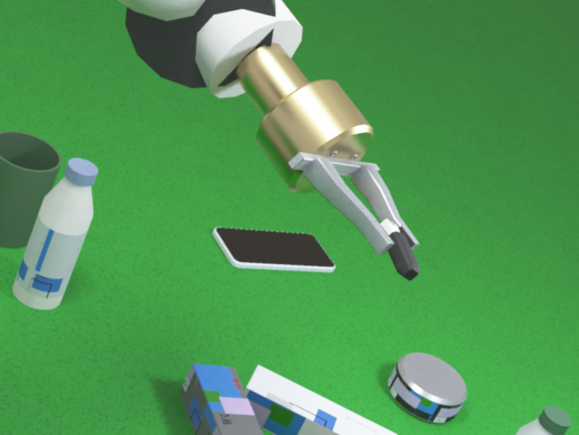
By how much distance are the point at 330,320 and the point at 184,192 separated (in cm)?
26.4

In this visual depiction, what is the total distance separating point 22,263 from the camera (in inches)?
48.63

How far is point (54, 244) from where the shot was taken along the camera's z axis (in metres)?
1.205

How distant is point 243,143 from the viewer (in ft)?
5.712

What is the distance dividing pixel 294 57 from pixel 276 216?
562mm

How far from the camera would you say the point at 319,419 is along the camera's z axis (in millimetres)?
1211

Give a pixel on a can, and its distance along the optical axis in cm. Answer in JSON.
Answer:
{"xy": [427, 388], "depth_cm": 133.8}

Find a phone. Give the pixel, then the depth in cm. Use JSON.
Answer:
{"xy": [273, 250], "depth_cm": 150.9}

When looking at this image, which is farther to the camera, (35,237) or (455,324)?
(455,324)

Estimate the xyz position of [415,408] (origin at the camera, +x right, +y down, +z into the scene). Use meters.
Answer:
(0.137, 0.207, 1.337)

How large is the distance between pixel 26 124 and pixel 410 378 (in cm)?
58.4

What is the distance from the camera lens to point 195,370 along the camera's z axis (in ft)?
3.921

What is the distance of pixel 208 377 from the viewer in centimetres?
119.3

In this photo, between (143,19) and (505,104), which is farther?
(505,104)

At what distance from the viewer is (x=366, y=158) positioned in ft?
6.118

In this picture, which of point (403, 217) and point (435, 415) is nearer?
point (435, 415)

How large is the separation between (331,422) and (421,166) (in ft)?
2.553

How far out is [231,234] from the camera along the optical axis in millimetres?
1502

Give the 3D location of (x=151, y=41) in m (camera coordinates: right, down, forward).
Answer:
(-0.098, -0.125, 0.877)
